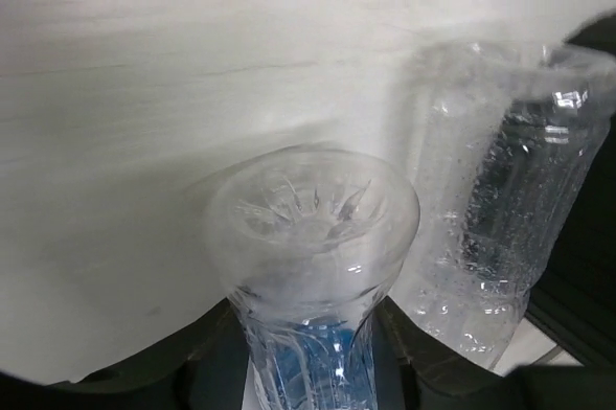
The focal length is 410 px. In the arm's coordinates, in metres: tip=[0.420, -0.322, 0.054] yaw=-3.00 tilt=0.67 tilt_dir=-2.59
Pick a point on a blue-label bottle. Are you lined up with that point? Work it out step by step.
Blue-label bottle: pixel (312, 314)
Going straight down, the gripper lands at: (312, 301)
Offset right in the image ≈ -0.007 m
Offset up in the image ≈ 0.004 m
Image right, in the arm's axes = (cos(yaw), sin(yaw)) = (cos(-3.00), sin(-3.00)) = (-0.990, -0.141)
Image up, in the arm's axes = (-sin(yaw), cos(yaw)) = (0.141, -0.990)
Move = offset right × image right + offset up × image up = -0.007 × (-0.990, -0.141) + 0.004 × (0.141, -0.990) = (0.007, -0.003) m
Goal = tip + move = (0.420, -0.322) + (0.007, -0.003) = (0.427, -0.325) m
Distance to move = √(0.007² + (-0.003)²) = 0.008 m
Lined up (within 0.02 m)? 0.008 < 0.02, so yes
